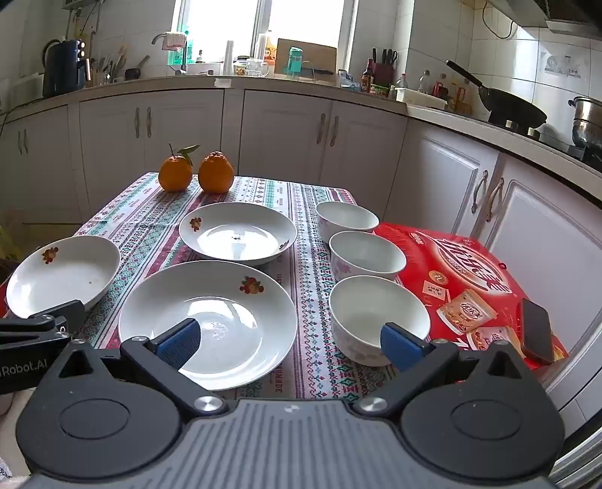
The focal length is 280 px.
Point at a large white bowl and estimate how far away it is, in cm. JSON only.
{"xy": [243, 233], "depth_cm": 45.7}
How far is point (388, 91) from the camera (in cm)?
129.0
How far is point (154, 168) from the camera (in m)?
1.148
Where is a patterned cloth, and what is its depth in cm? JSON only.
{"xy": [141, 221], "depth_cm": 45.7}
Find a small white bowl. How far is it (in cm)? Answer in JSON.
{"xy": [356, 252], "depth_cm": 41.0}
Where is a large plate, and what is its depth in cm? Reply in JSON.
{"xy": [76, 267], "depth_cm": 31.8}
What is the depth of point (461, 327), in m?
0.353
